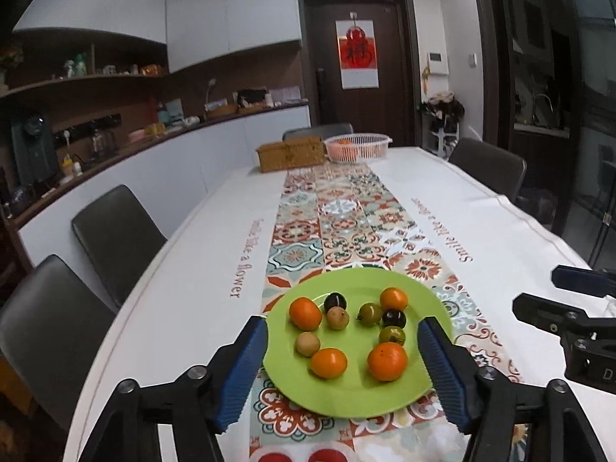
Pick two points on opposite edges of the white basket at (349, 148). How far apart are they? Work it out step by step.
Actual size ≈ 23.6 cm
Opposite edges: (326, 151), (388, 145)
Size in pixels = √((388 - 326)² + (151 - 145)²) = 62 px
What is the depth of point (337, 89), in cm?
200.7
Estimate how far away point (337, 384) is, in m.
0.243
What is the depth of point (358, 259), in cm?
43.5
